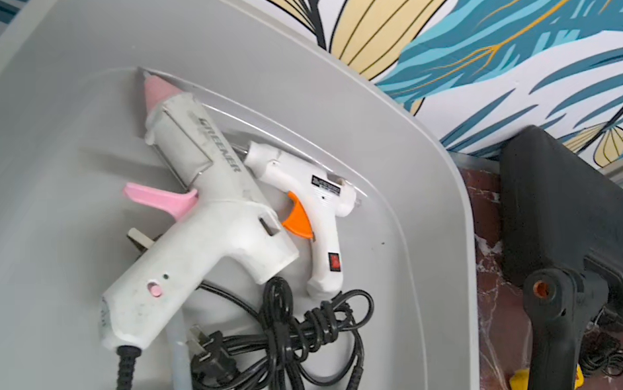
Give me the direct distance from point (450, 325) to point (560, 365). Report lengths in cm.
Around 8.8 cm.

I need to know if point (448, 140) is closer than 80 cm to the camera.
Yep.

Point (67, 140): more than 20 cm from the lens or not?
Yep.

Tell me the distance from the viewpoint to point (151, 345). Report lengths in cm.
Around 29.3 cm.

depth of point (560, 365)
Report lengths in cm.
Around 31.2 cm.

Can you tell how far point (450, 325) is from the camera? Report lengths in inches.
Around 13.1 in.

